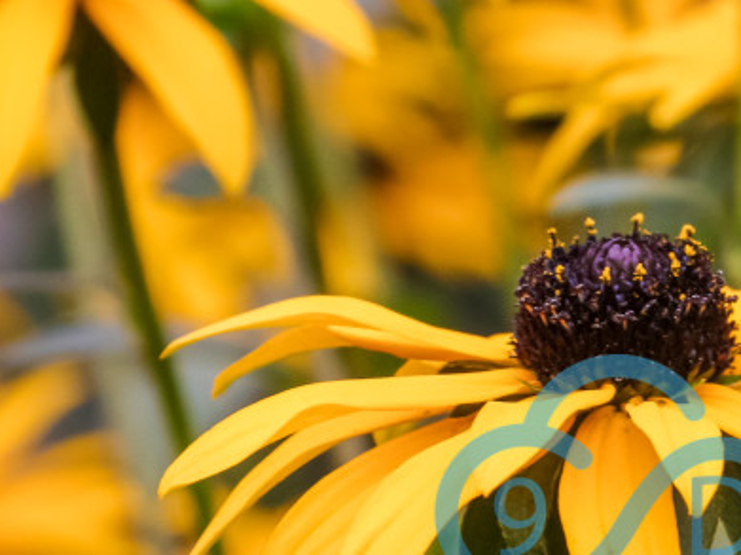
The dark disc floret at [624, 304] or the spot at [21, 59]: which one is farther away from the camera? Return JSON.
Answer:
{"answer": "spot at [21, 59]"}
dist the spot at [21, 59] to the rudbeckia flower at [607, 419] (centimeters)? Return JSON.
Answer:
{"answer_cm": 7.5}
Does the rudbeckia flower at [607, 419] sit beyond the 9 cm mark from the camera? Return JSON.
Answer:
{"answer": true}
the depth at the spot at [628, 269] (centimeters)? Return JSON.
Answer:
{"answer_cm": 22.7}
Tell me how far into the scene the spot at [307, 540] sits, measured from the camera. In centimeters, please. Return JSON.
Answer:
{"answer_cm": 21.2}
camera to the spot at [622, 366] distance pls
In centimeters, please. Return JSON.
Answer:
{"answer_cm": 21.7}
